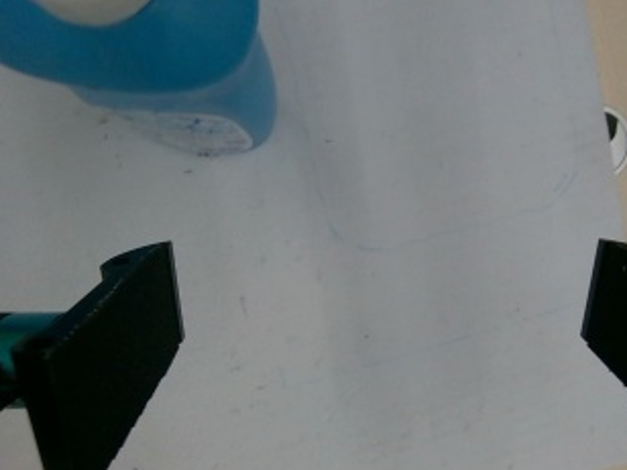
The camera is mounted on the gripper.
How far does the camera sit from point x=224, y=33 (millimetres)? Depth: 116 mm.
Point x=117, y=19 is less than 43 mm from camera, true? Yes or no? No
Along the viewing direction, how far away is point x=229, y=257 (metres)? The depth is 0.278 m.
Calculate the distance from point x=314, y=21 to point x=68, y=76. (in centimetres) Straight line: 19.1 cm.
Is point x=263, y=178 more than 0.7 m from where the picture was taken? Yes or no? No
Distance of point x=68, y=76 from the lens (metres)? Estimated at 0.119 m.
